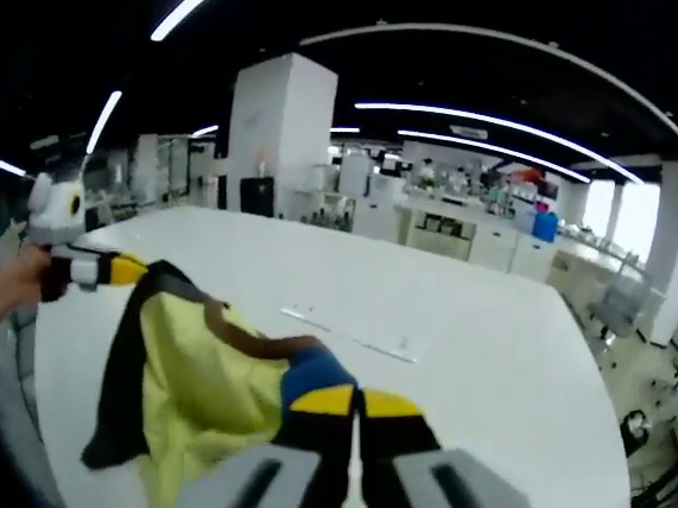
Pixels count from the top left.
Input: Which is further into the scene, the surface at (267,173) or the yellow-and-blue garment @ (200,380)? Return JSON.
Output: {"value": "surface at (267,173)"}
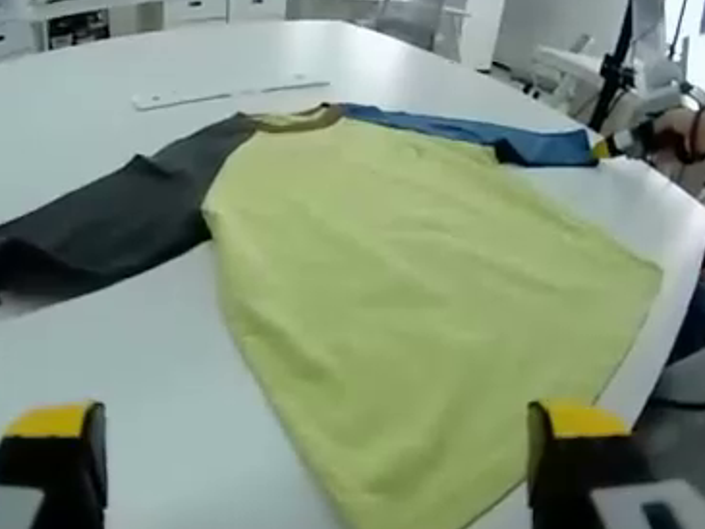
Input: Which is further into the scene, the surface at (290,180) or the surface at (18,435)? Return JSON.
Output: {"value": "surface at (290,180)"}
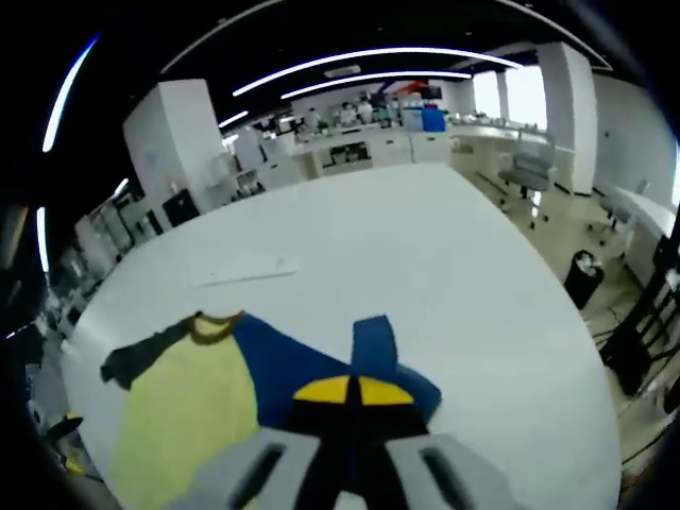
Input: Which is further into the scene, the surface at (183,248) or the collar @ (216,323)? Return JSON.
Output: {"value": "surface at (183,248)"}
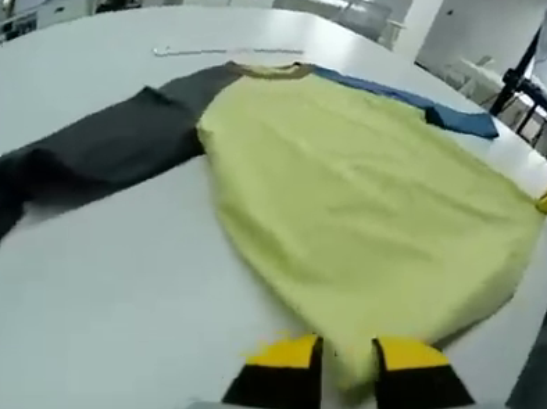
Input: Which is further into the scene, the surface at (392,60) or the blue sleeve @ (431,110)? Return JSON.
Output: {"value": "surface at (392,60)"}
